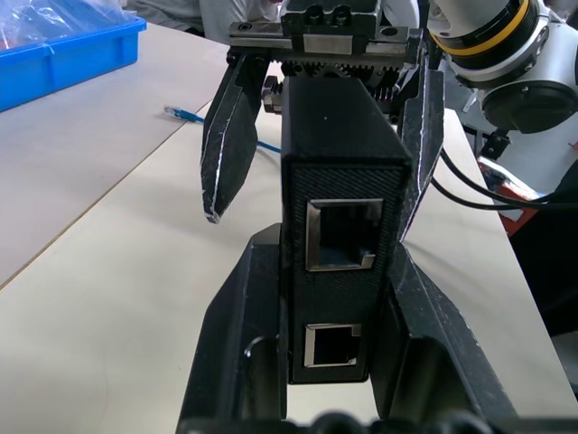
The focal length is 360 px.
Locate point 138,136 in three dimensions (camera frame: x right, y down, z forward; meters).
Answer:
(-0.164, -0.089, 0.390)

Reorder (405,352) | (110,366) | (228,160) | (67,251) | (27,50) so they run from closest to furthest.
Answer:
1. (405,352)
2. (228,160)
3. (110,366)
4. (67,251)
5. (27,50)

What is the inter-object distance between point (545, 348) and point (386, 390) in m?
0.283

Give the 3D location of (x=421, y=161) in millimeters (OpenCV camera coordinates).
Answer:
(41, -18, 110)

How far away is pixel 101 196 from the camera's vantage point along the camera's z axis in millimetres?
307

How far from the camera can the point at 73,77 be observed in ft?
1.451

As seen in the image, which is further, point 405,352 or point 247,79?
point 247,79

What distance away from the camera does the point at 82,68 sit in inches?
17.77

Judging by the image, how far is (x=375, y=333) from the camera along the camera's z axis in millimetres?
73

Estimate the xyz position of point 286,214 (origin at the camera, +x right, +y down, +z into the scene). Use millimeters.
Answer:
(0, -1, 62)

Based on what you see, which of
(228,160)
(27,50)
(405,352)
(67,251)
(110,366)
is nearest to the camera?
(405,352)

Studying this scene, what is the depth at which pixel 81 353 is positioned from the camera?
0.664 ft

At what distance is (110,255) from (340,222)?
0.244 meters

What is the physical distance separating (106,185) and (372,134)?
0.311 m

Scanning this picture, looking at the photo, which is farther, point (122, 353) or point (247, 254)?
point (122, 353)

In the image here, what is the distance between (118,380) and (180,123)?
0.314m

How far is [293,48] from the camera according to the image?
13.8 cm

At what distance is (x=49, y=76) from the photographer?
1.337ft

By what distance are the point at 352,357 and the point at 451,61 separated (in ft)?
0.870

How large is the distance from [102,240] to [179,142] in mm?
164

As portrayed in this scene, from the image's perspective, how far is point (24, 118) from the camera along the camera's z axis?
1.227 feet

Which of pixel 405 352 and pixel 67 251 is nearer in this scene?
pixel 405 352

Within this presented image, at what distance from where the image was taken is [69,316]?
8.60 inches
